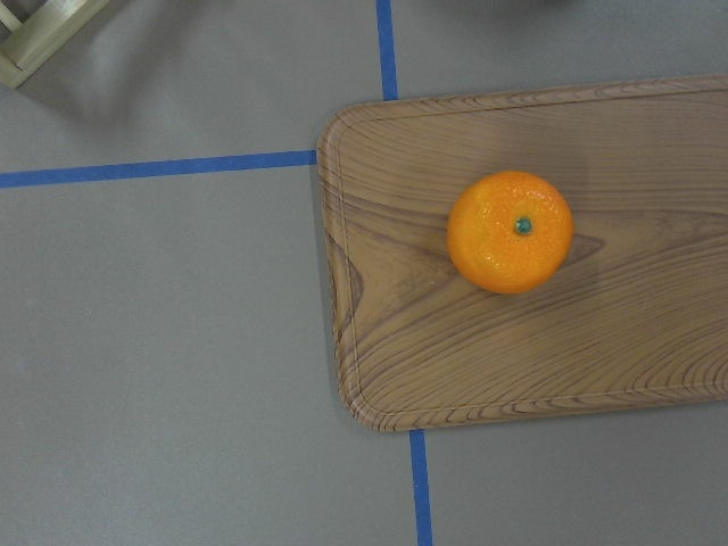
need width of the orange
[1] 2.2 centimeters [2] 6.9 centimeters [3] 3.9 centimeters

[2]

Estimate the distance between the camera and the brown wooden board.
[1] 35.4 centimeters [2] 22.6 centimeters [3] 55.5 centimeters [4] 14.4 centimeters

[1]

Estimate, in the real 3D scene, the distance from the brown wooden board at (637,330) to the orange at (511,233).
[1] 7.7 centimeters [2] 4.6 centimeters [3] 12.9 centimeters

[3]

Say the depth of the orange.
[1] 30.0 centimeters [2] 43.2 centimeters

[1]

